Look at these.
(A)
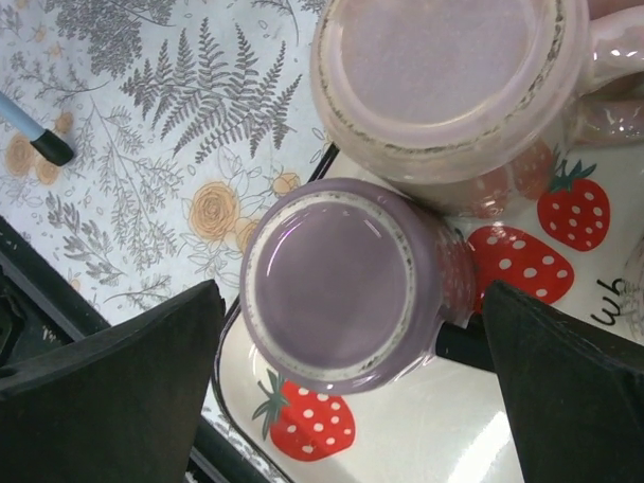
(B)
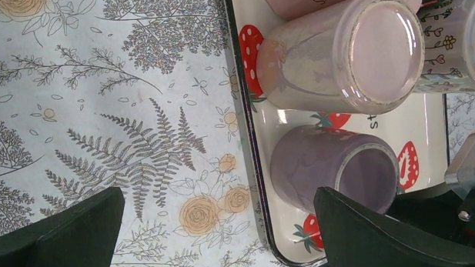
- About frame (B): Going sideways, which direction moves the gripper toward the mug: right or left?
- Right
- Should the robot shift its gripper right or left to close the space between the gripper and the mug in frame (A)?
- Right
